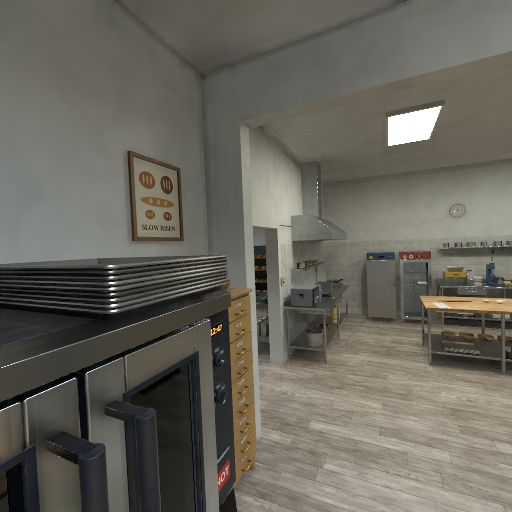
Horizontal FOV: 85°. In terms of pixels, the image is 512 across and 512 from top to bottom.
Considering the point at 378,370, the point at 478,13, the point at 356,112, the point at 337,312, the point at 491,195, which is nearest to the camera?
the point at 478,13

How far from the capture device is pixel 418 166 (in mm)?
6296

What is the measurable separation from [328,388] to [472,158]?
5.616m

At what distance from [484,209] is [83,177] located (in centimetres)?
754.8

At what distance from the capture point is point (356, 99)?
2.214 m

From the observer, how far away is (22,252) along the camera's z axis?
4.406ft

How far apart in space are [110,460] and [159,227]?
1.806 m

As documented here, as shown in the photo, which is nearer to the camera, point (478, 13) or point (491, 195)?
point (478, 13)

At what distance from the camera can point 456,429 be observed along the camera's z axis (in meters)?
2.756

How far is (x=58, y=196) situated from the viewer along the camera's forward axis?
1.496 m

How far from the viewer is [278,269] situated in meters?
4.371

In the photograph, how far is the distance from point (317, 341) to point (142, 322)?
14.373 ft

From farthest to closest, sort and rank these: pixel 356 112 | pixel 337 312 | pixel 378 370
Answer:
pixel 337 312 > pixel 378 370 > pixel 356 112

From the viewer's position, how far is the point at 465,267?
6.350 m

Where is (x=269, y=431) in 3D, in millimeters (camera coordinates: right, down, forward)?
(137, 1776, 2840)

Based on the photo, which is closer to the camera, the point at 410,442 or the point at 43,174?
the point at 43,174

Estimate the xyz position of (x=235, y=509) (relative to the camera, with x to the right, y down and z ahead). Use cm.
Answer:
(-6.8, 83.9, 92.8)

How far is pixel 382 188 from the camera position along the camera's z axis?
7000 millimetres

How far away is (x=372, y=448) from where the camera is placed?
254.9 centimetres

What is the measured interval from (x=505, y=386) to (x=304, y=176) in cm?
444.4

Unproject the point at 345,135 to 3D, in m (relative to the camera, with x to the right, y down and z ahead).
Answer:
(1.373, -1.848, 4.306)

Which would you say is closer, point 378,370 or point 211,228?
point 211,228

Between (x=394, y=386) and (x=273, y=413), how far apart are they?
1662 mm
